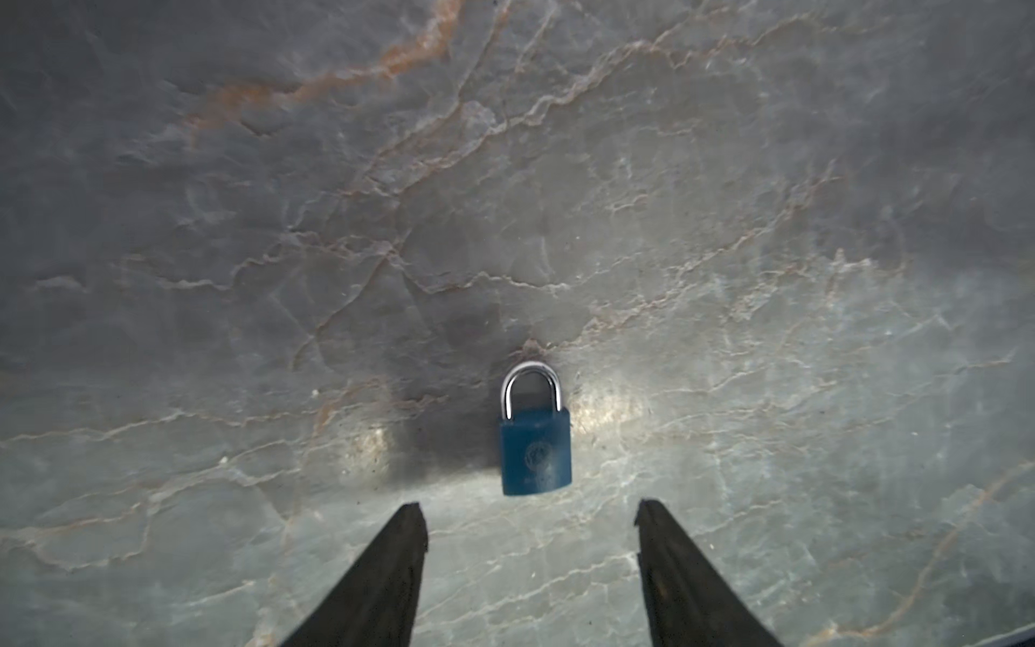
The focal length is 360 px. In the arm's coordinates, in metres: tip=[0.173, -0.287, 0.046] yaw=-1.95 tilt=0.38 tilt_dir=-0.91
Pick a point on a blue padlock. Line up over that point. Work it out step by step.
Blue padlock: pixel (537, 429)
Where the gripper would land: (505, 472)
Offset right in the picture ≈ 0.011 m
Offset up in the picture ≈ 0.013 m
Picture right, in the arm's axes = (cos(yaw), sin(yaw)) = (cos(-1.95), sin(-1.95)) = (-0.370, -0.929)
Picture up, in the arm's axes = (-sin(yaw), cos(yaw)) = (0.929, -0.370)
Move = offset right × picture right + offset up × picture up = 0.011 × (-0.370, -0.929) + 0.013 × (0.929, -0.370) = (0.008, -0.015) m
Target = tip + move = (0.173, -0.287) + (0.008, -0.015) = (0.181, -0.302) m
Length of the move = √(0.008² + (-0.015)²) = 0.017 m
Lined up before moving (within 0.02 m)? 0.017 < 0.02, so yes
